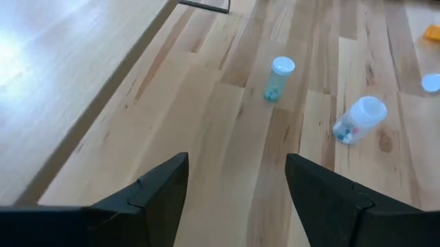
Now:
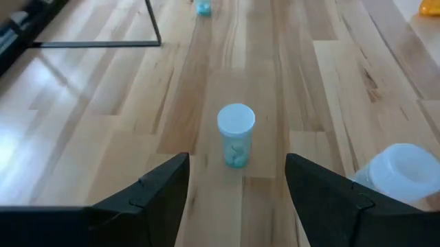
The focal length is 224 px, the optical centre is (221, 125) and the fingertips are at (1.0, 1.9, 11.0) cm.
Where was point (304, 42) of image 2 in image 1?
[332, 36]
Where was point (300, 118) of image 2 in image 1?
[317, 84]
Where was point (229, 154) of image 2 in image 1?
[270, 88]
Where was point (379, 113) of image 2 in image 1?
[369, 93]
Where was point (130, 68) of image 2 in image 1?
[205, 25]
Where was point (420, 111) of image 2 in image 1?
[396, 99]
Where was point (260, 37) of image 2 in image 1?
[302, 25]
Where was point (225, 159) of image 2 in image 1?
[265, 94]
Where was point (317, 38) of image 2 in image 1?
[342, 36]
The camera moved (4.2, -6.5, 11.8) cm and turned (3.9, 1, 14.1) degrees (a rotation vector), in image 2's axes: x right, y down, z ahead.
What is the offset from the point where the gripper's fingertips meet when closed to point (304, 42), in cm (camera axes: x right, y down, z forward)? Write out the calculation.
Same point in image 1: (332, 36)
Lens distortion: small, but the parallax is too slight for a reliable depth
Estimated depth ≈ 29.2 cm
Right of the camera ≈ 10.9 cm
Down from the camera ≈ -11.0 cm
Offset = (right, down, depth) - fingertips = (10.9, -11.0, 29.2) - (1.0, 1.9, 11.0) = (9.9, -12.9, 18.2) cm
Between the fingers? no
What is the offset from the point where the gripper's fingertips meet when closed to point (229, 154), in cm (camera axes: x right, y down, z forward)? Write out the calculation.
Same point in image 1: (270, 88)
Lens distortion: small
Without the rotation = (270, 88) rotated by (-3.9, -1, -14.1) degrees = (257, 93)
Parallax in y = 93 - 154 = -61 px
Pixels from centre = 93 - 125 = -32 px
Depth = (focal length × move down - pixels from centre × move ahead) / parallax = (224 × (-6.5) - (-32) × 11.8) / (-61) = (-1456 - (-377.6)) / (-61) = -1078.4 / (-61) = 17.7 cm
Right of the camera = (x - centre x) × depth / focal length = (229 - 221) × 17.7 / 224 = 0.6 cm
Down from the camera = (y - centre y) × depth / focal length = (154 - 125) × 17.7 / 224 = 2.3 cm
Offset = (right, down, depth) - fingertips = (0.6, 2.3, 17.7) - (1.0, 1.9, 11.0) = (-0.4, 0.4, 6.7) cm
Between the fingers? no
